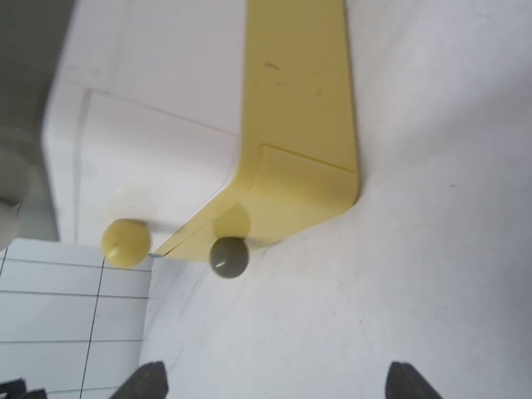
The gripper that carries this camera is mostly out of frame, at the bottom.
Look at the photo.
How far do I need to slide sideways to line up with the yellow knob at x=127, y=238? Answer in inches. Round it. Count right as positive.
-3
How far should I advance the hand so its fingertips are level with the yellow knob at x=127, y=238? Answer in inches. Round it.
4
